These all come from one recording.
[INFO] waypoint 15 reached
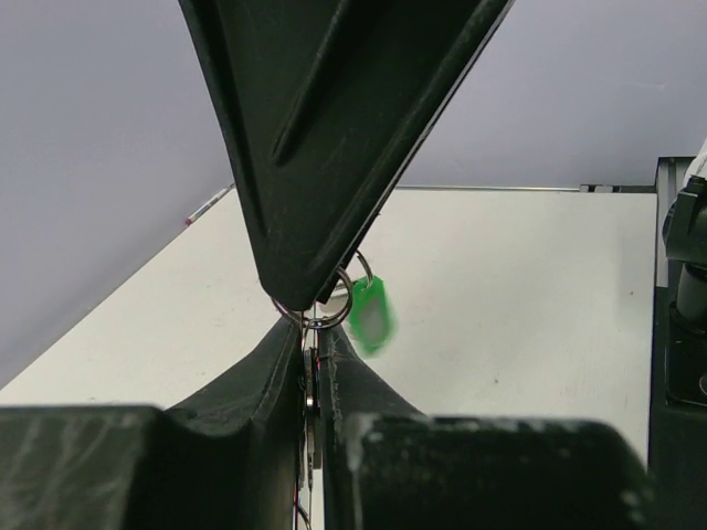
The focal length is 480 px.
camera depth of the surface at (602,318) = 0.47 metres
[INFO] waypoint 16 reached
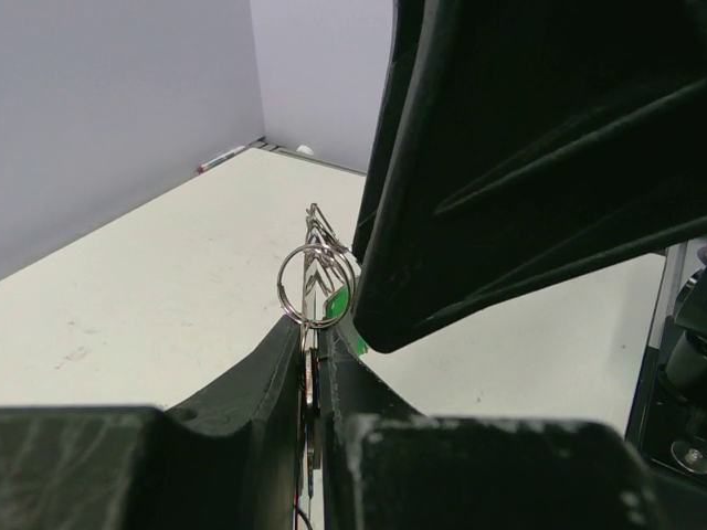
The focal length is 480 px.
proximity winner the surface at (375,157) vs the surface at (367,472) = the surface at (367,472)
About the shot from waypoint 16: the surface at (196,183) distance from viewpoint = 0.81 metres
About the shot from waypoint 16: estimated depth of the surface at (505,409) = 0.44 metres
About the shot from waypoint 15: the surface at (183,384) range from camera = 0.53 metres
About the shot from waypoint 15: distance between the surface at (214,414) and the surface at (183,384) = 0.50 metres
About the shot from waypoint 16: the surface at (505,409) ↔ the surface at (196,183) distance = 0.61 metres
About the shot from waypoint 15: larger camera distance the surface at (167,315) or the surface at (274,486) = the surface at (167,315)
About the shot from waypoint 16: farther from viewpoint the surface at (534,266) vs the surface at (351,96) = the surface at (351,96)
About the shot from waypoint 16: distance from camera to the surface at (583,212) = 0.10 metres
